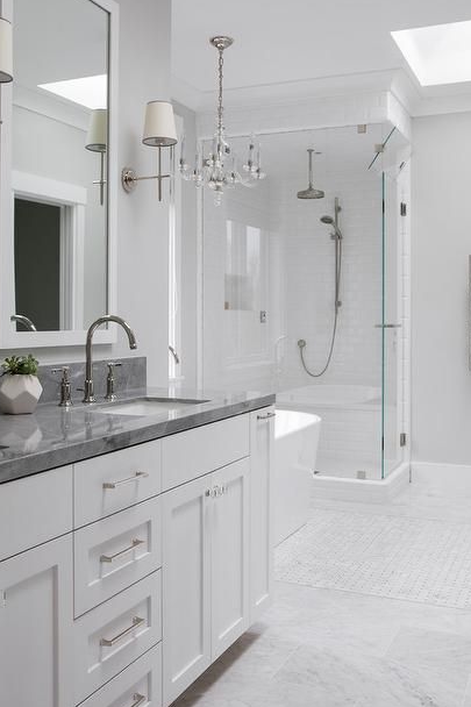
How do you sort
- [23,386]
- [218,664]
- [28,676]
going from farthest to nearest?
1. [218,664]
2. [23,386]
3. [28,676]

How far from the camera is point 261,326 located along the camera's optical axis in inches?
194

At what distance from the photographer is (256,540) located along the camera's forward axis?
2607mm

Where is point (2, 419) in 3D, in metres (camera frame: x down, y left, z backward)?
(0.18, 0.62, -2.02)

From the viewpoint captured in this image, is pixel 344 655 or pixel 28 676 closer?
pixel 28 676

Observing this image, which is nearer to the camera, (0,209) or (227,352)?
(0,209)

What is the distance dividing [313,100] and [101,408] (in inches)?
116

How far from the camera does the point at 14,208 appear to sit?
7.33ft

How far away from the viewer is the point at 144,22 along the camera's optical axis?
291cm

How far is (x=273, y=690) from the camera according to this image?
231 centimetres

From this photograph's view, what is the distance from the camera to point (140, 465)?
6.09 ft

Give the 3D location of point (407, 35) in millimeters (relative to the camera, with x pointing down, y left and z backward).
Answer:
(-1817, -983, -4188)

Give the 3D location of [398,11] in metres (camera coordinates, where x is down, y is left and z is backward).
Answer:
(-1.62, -0.77, -3.46)

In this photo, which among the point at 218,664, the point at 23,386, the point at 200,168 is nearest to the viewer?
the point at 23,386

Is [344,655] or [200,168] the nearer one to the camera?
[344,655]

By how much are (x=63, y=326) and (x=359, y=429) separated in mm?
2633

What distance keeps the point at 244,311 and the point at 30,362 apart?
2.88 m

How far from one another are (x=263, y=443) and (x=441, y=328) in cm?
268

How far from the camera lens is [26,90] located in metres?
2.27

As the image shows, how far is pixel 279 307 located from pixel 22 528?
11.9 feet

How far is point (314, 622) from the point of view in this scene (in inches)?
111

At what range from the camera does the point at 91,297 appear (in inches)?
104

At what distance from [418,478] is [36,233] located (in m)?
3.51
